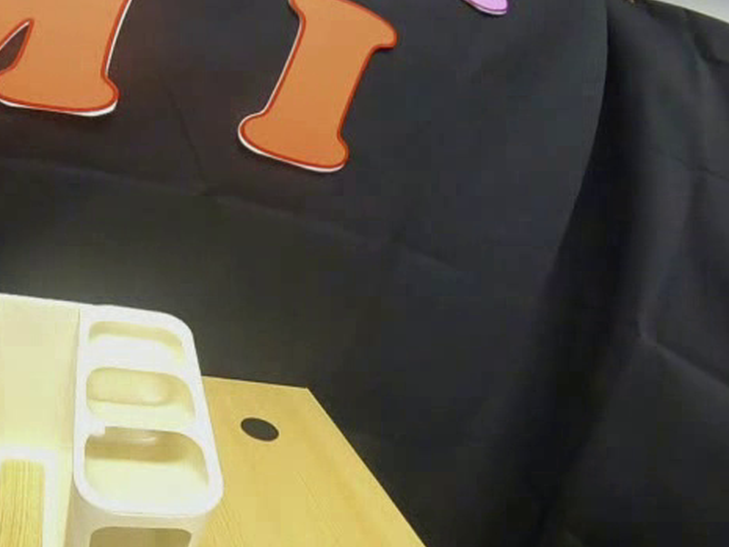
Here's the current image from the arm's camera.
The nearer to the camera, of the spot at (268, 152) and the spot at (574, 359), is the spot at (268, 152).
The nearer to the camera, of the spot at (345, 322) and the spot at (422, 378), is the spot at (345, 322).
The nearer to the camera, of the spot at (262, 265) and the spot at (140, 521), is the spot at (140, 521).
